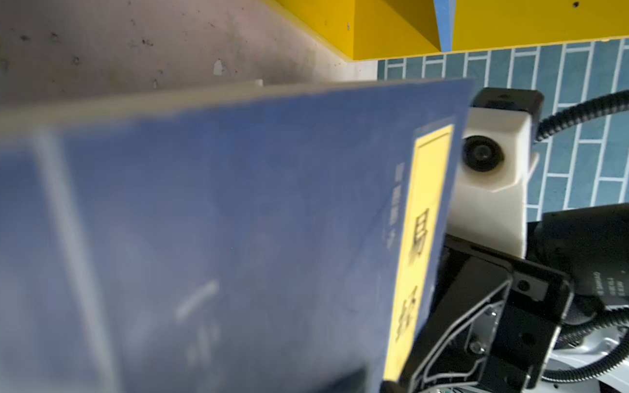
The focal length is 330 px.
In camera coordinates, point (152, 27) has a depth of 17.8 cm.
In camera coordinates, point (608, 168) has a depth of 63.9 cm.
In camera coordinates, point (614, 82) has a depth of 61.7 cm.
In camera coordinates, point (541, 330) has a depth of 15.7 cm.
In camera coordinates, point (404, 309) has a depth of 10.9 cm.
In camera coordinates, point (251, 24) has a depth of 26.5 cm.
